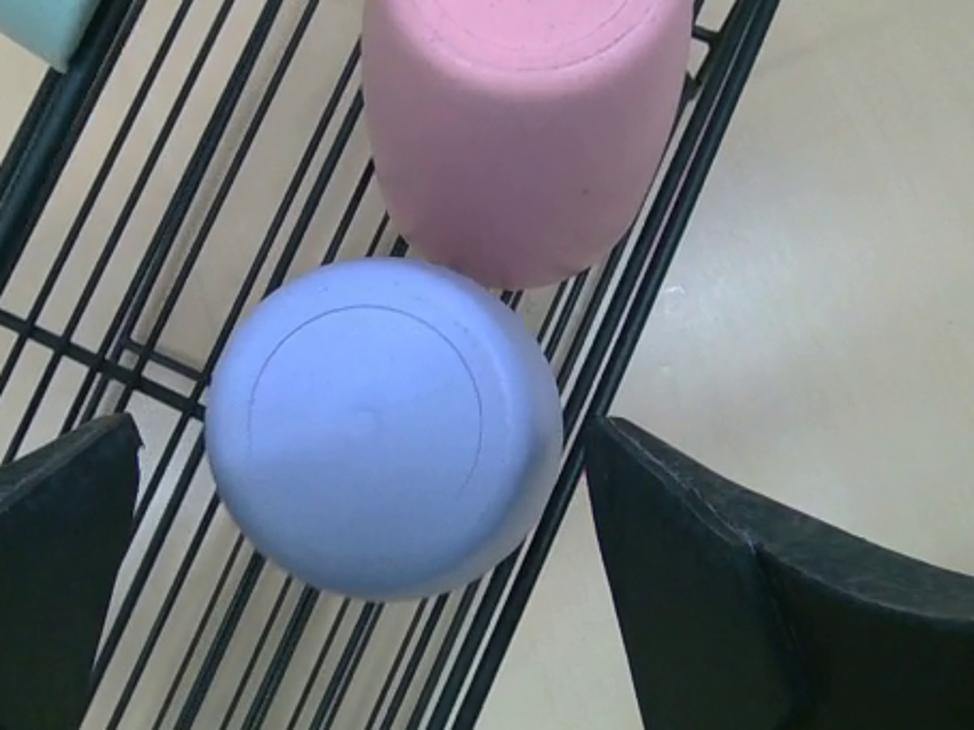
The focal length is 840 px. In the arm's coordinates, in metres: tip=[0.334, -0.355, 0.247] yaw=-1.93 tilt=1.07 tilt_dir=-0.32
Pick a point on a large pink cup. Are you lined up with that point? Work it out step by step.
Large pink cup: pixel (527, 18)
Spot straight below the gripper: (360, 432)
Offset right in the picture ≈ 0.030 m
Offset up in the picture ≈ 0.067 m
Picture right, in the arm's axes = (cos(yaw), sin(yaw)) = (cos(-1.93), sin(-1.93)) = (-0.352, -0.936)
Picture up, in the arm's axes = (-sin(yaw), cos(yaw)) = (0.936, -0.352)
Move = offset right × picture right + offset up × picture up = 0.030 × (-0.352, -0.936) + 0.067 × (0.936, -0.352) = (0.052, -0.052) m
Goal = tip + move = (0.334, -0.355) + (0.052, -0.052) = (0.386, -0.407) m
Length of the move = √(0.052² + (-0.052)²) = 0.074 m
Lined up (within 0.02 m)? 0.074 ≥ 0.02, so no
